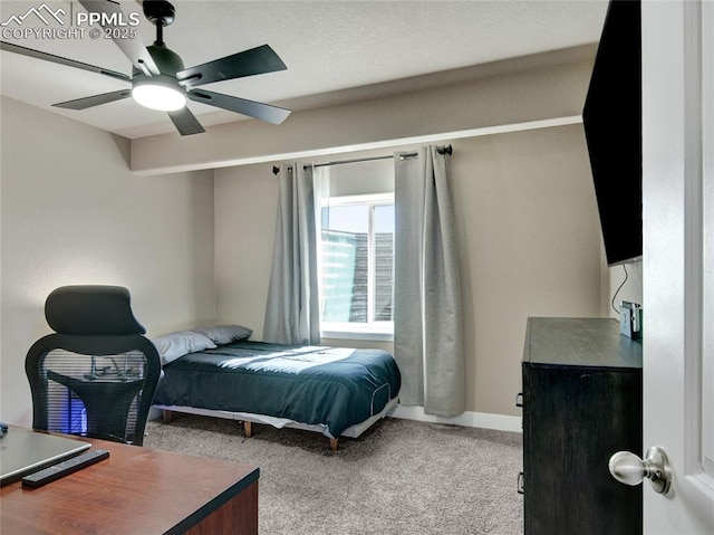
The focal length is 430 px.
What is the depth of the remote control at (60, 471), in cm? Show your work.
Edge pixels: (22, 486), (108, 451)
Physical size parallel to the image plane ≈ 23.1 cm
Apparent size = √((108 - 22)² + (486 - 451)²) = 93 px
Depth = focal length × physical size / apparent size = 430 × 23.1 / 93 = 106.8 cm
